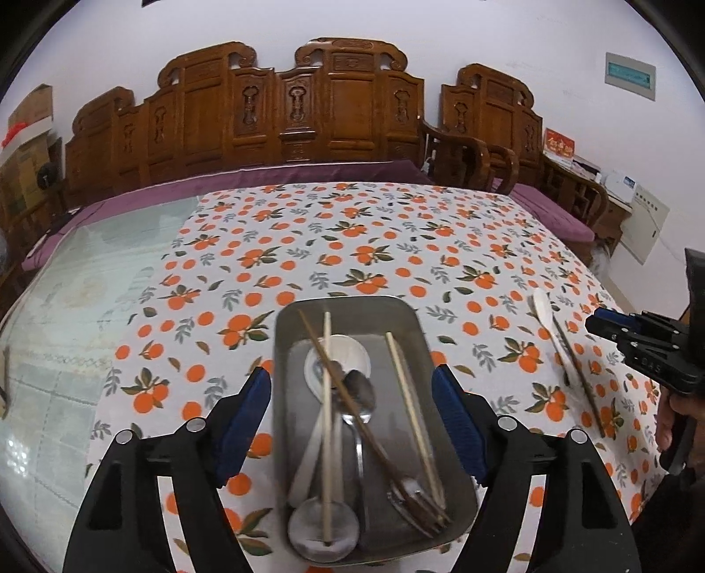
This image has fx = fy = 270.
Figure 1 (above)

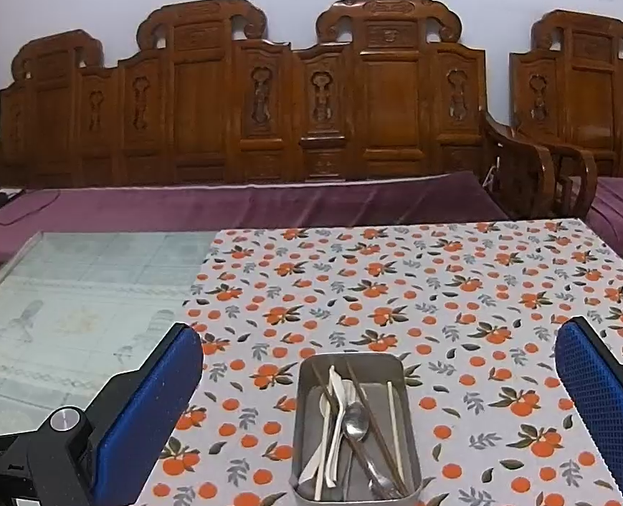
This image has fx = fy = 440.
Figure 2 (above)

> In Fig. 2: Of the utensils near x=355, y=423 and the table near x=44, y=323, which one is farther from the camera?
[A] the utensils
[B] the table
B
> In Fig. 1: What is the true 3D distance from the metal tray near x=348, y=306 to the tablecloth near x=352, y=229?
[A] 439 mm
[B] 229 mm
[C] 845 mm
B
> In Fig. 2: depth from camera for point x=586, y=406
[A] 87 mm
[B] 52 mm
A
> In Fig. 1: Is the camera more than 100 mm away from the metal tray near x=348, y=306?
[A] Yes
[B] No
A
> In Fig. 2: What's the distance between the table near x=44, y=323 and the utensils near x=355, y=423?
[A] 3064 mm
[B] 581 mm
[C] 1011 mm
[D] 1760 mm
B
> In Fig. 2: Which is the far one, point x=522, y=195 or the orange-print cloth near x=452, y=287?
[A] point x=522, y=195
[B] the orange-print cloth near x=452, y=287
A
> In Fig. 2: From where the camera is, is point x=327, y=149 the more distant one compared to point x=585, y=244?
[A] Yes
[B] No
A
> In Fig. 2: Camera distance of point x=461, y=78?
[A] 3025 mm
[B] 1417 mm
B
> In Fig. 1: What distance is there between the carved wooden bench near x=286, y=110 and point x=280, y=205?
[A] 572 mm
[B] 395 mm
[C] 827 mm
C
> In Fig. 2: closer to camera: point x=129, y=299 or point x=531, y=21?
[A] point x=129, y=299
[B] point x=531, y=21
A
